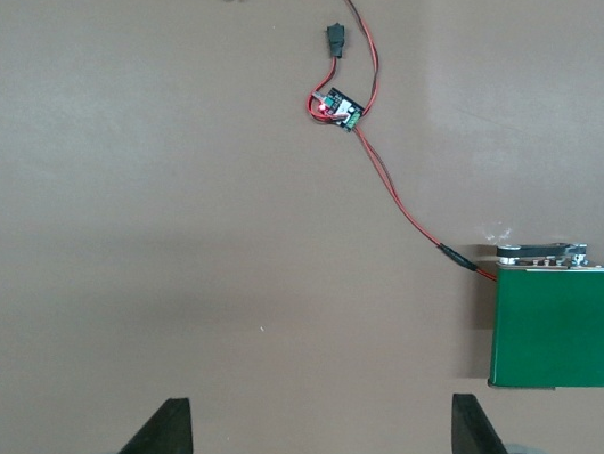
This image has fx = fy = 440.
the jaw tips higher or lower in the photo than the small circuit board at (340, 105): lower
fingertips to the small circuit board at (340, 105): 45.0 cm
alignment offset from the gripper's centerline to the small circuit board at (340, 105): left by 0.6 cm, up by 19.4 cm
